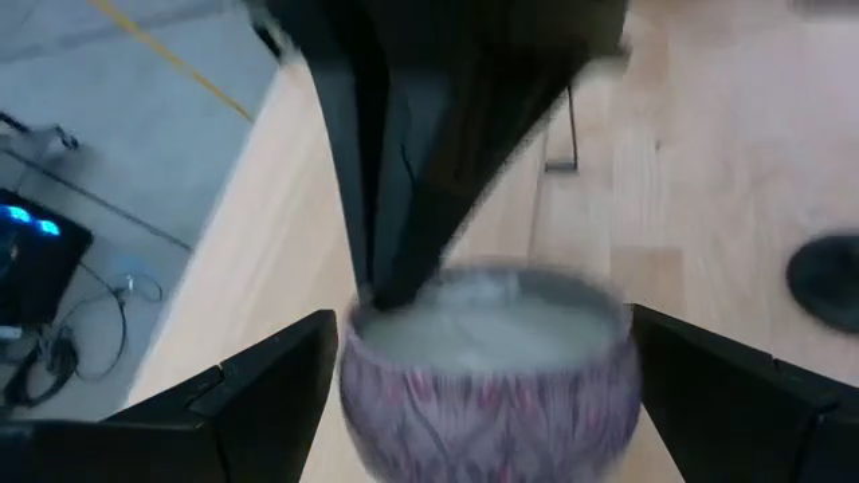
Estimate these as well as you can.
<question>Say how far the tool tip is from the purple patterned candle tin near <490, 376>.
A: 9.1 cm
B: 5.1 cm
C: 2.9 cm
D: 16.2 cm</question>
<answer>C</answer>
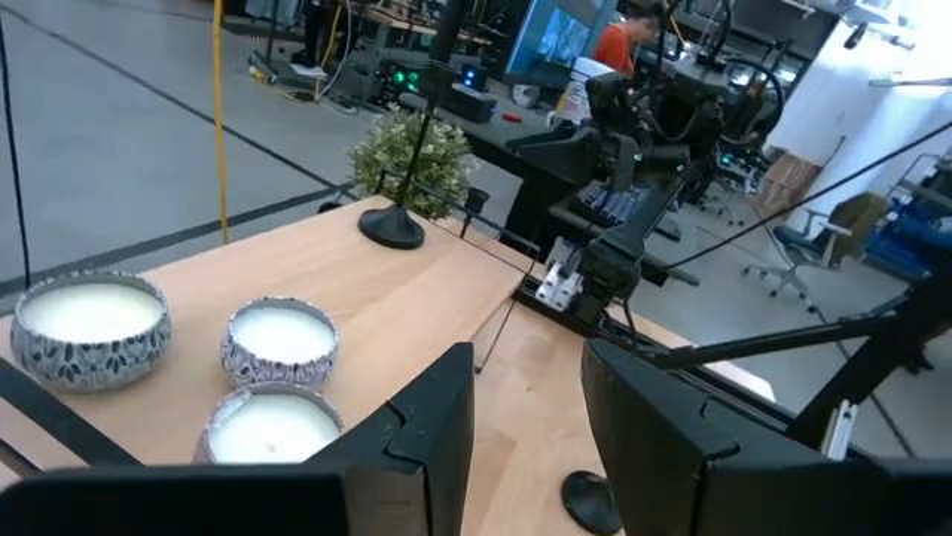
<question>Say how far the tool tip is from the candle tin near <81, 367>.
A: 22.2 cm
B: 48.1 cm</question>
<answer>A</answer>
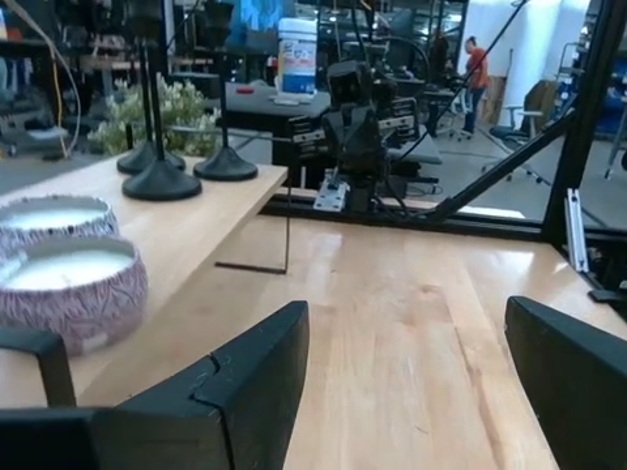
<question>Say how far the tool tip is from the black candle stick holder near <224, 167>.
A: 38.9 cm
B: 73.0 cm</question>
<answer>A</answer>
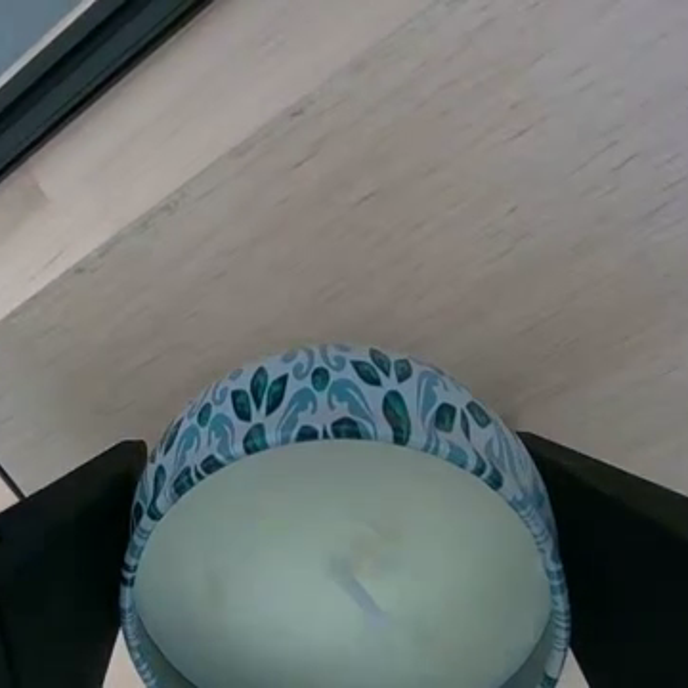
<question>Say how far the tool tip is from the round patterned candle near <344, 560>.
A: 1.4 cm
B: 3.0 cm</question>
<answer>B</answer>
